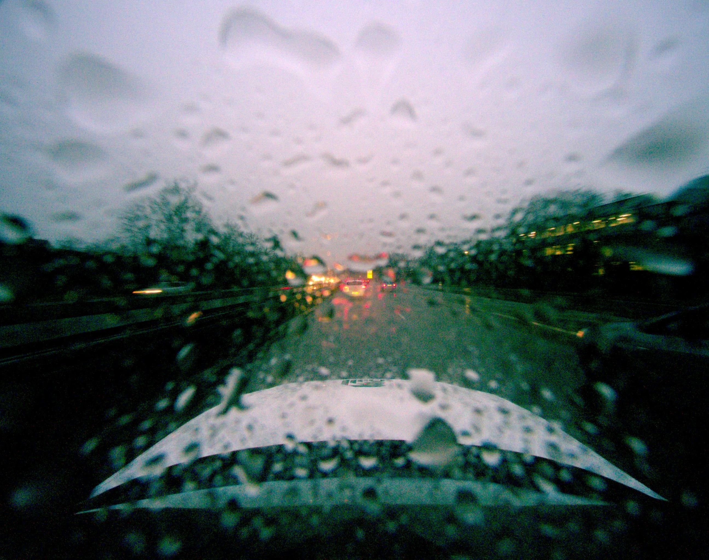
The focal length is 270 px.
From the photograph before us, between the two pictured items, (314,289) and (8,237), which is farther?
(8,237)

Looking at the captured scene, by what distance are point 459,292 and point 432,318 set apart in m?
16.8

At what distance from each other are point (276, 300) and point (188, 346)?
216 inches

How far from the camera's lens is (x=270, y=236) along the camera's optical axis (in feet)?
37.9

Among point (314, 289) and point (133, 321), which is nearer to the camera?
point (133, 321)

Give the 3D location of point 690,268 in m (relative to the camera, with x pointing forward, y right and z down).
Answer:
(18.98, 23.71, -0.67)

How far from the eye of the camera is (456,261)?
83.5 feet

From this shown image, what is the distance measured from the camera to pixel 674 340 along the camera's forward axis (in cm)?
262

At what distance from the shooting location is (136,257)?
32.2 meters

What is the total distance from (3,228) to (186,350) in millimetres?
75862

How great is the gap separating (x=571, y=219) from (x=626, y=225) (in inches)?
155

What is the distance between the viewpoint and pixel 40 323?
3.00 meters

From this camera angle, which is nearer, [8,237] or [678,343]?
[678,343]

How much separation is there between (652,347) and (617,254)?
28873 millimetres

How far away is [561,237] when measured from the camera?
86.6 feet

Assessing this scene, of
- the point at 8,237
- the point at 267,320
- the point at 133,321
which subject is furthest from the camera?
the point at 8,237

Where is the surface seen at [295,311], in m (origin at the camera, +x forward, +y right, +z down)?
(12.48, -3.01, 1.53)

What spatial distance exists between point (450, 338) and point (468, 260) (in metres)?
20.3

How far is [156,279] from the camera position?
116 feet

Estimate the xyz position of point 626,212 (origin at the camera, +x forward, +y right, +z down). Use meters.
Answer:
(23.64, 23.76, -5.82)

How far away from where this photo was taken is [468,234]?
81.6 feet

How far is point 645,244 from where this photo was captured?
21.4m

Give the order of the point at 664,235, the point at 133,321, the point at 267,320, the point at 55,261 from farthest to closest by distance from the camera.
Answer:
the point at 55,261 → the point at 664,235 → the point at 267,320 → the point at 133,321
